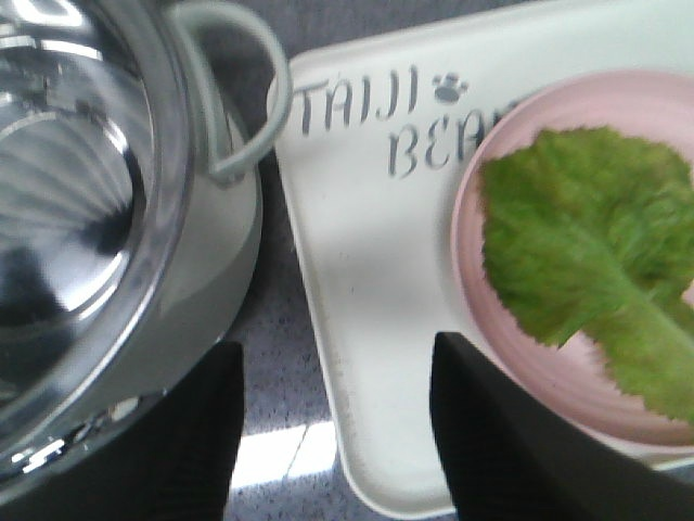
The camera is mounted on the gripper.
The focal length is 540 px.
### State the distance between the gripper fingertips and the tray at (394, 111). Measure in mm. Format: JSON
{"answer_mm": 230}

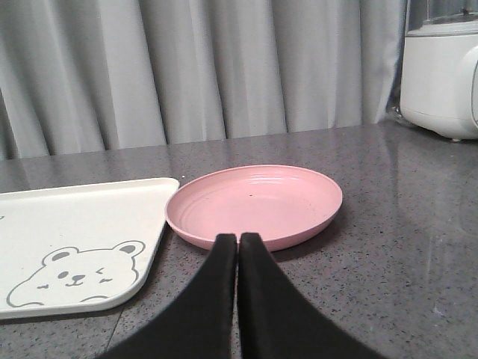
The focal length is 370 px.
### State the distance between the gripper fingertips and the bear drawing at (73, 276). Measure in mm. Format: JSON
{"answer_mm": 288}

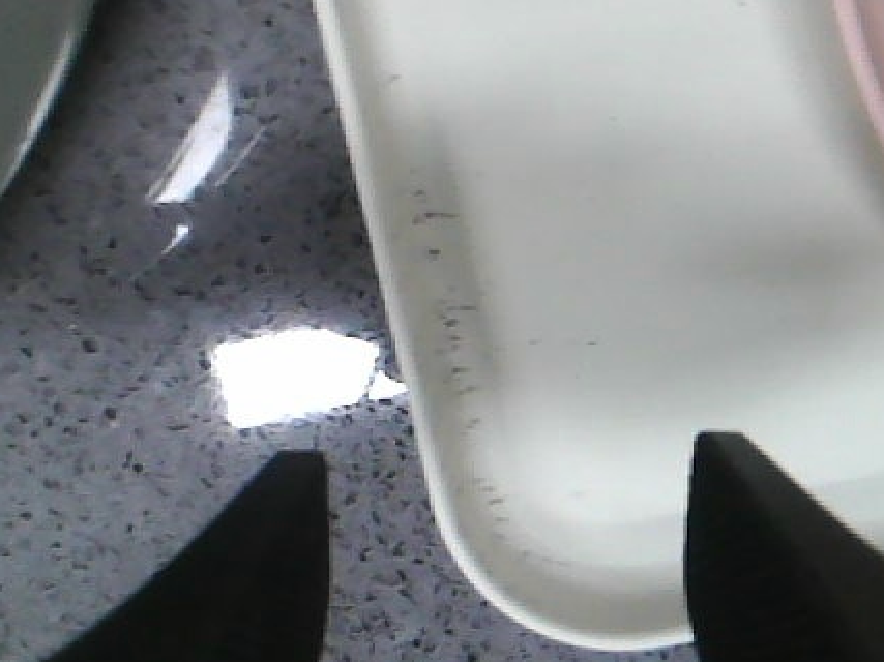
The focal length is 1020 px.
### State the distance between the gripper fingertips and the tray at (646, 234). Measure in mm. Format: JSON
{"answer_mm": 76}

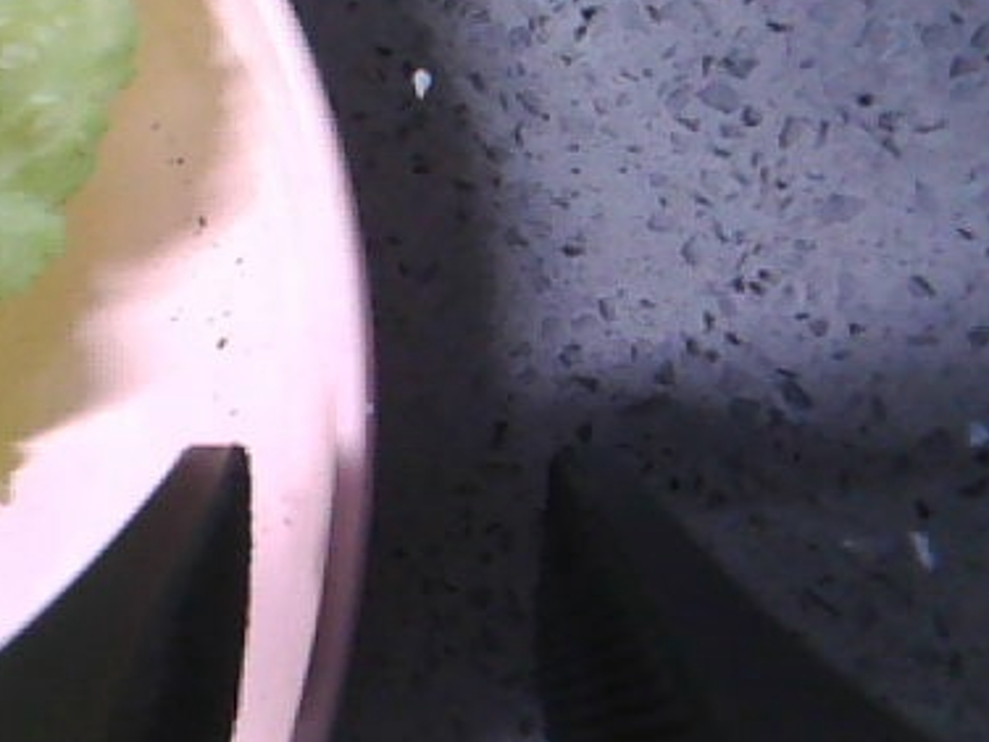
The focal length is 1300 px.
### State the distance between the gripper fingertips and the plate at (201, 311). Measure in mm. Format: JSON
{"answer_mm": 47}

